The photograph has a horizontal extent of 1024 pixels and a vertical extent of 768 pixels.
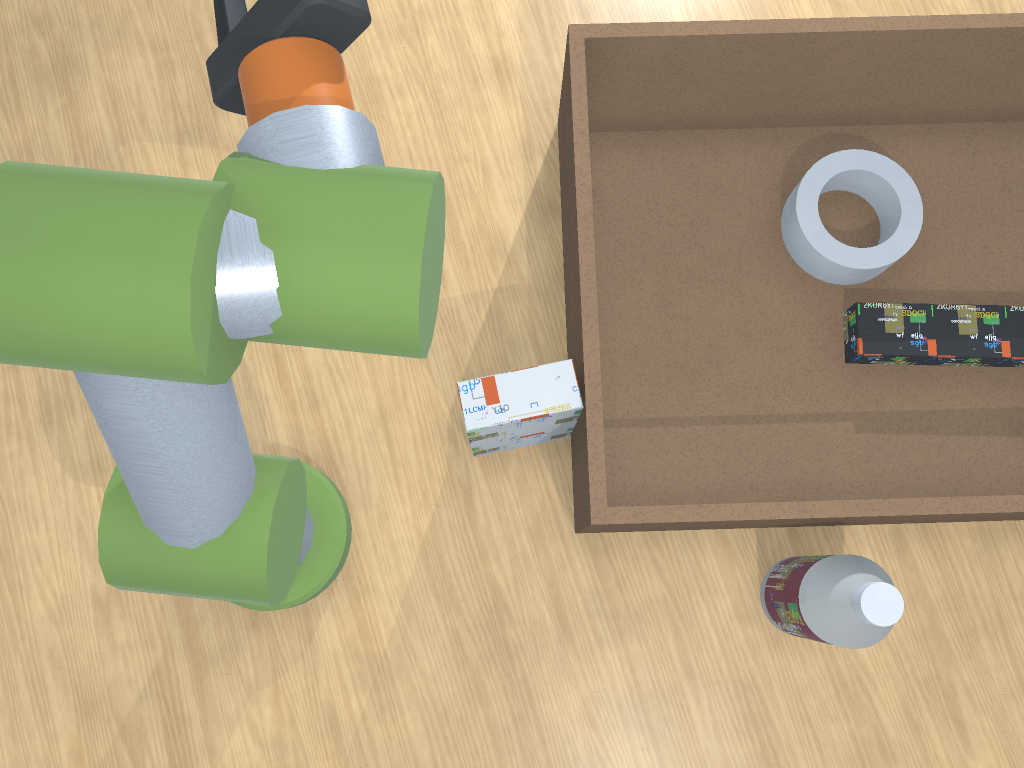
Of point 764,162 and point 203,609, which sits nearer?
point 203,609

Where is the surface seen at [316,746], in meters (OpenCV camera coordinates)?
(-0.169, 0.313, 0.805)

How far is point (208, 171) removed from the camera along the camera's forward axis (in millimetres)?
908

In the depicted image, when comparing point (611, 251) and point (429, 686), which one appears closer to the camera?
point (429, 686)

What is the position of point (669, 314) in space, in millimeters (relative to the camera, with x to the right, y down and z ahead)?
(148, -65, 878)

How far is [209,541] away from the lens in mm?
596

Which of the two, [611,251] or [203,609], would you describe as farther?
[611,251]

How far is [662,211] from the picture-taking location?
89.8 centimetres

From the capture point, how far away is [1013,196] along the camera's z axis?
902 mm

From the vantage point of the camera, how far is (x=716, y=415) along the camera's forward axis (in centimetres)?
85.9

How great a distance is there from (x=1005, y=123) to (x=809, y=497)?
42.5 centimetres

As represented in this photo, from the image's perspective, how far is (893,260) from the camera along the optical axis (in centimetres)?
83.9

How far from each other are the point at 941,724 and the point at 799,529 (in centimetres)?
20.2

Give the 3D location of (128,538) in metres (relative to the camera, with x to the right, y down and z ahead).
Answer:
(-0.246, 0.099, 0.598)

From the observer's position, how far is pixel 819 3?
94.5cm

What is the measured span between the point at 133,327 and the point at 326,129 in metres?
0.145

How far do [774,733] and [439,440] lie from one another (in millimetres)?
390

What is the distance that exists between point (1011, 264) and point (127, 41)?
2.931ft

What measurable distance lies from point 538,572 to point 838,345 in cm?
35.1

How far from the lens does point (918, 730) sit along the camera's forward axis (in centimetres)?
80.9

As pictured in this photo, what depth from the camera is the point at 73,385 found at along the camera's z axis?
86.6 centimetres
